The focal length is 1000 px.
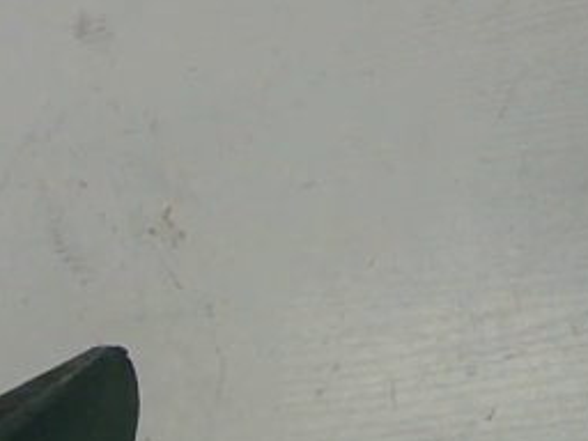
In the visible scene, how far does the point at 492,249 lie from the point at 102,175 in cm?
16.7

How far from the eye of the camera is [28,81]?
44.4 centimetres

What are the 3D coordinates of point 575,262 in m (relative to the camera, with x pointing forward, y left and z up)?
(0.324, -0.094, -0.014)

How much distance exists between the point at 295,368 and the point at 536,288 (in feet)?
0.303

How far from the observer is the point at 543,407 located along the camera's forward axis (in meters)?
0.319

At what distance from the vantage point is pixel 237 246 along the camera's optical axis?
383 millimetres

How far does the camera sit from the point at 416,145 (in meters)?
0.358

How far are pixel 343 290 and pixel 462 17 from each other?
0.354ft

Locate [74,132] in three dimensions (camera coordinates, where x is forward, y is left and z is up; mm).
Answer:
(428, 88, 36)

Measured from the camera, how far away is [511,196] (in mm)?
339

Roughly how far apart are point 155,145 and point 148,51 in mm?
41

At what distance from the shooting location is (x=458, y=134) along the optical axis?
0.352 meters

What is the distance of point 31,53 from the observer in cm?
44.7

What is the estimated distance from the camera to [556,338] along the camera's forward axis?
32.2 centimetres

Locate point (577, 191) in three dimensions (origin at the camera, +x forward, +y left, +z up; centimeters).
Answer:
(32.8, -9.6, 1.0)

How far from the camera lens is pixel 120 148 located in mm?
416
